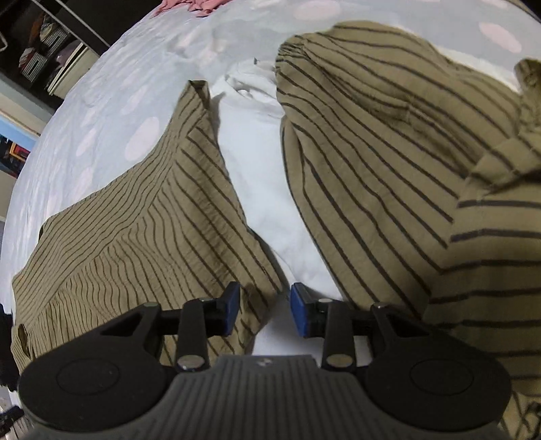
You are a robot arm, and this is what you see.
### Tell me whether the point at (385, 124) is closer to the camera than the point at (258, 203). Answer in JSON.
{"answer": true}

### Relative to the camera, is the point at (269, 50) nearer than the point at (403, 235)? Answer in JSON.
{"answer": false}

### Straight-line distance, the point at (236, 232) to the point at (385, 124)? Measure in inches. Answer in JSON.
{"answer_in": 4.7}

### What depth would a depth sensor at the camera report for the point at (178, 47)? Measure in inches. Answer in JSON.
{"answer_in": 15.5}

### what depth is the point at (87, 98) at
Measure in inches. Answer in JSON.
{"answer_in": 23.6}

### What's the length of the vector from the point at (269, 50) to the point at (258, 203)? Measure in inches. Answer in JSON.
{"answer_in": 9.1}

